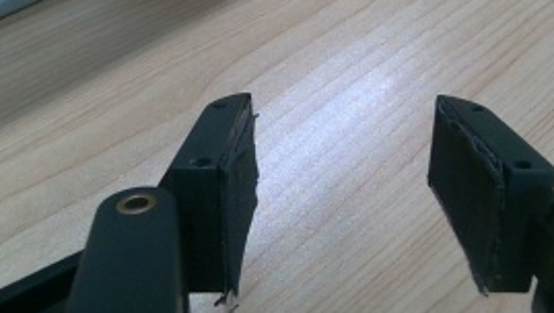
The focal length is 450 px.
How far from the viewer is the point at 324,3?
0.200 metres

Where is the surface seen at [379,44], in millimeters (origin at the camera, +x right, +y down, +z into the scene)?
(46, -50, 192)

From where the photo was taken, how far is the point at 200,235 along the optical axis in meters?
0.083

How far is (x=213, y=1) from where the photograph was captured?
0.195 m

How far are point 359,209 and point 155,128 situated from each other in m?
0.080

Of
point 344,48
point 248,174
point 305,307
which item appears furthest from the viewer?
point 344,48

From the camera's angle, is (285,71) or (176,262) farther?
(285,71)

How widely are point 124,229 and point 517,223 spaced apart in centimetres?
6.7

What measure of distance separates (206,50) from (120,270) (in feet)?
0.442

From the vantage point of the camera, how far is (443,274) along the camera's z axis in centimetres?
15.3

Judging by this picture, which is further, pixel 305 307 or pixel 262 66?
pixel 262 66

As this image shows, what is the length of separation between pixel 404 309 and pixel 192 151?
9.9cm

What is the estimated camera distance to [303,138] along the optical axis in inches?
6.72

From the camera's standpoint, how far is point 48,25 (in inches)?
7.23

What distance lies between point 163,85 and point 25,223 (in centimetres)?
6.6

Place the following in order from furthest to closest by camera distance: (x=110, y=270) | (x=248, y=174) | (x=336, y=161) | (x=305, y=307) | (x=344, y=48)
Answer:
(x=344, y=48) > (x=336, y=161) > (x=305, y=307) > (x=248, y=174) > (x=110, y=270)

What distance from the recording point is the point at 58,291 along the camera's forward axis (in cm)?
7.3

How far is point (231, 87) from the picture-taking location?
178 millimetres

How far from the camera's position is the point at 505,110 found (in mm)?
183

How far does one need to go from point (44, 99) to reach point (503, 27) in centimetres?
20.0

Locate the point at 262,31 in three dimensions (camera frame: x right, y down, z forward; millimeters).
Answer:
(-6, -53, 190)

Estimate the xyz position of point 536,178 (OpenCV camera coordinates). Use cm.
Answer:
(4.5, 0.4, 7.3)
